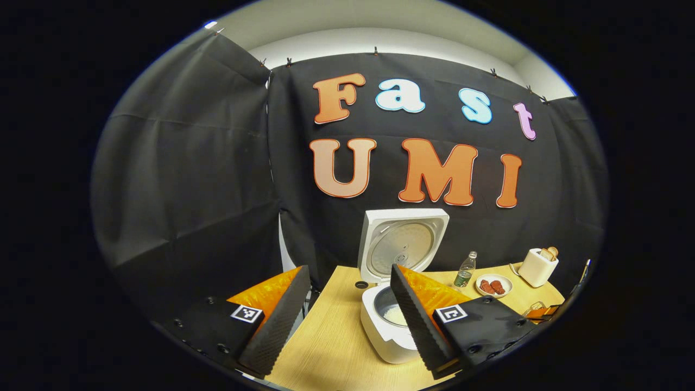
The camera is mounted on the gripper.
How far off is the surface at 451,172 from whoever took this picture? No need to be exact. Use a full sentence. From where the picture was taken, the surface at 451,172 is about 0.66 m away.
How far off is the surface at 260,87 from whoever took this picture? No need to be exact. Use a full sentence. From where the picture was taken, the surface at 260,87 is about 0.74 m away.
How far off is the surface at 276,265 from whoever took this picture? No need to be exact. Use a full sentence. From where the picture was taken, the surface at 276,265 is about 0.84 m away.
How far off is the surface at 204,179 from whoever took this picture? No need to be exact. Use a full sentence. From where the picture was taken, the surface at 204,179 is about 0.44 m away.
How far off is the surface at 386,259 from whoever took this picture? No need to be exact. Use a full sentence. From where the picture was taken, the surface at 386,259 is about 0.41 m away.
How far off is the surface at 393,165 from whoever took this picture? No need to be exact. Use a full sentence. From where the picture was taken, the surface at 393,165 is about 0.73 m away.
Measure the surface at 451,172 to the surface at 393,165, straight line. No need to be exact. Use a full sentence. A straight line from the surface at 451,172 to the surface at 393,165 would be 0.27 m long.
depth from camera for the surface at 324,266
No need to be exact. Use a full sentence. The z-distance from the camera to the surface at 324,266 is 0.96 m.
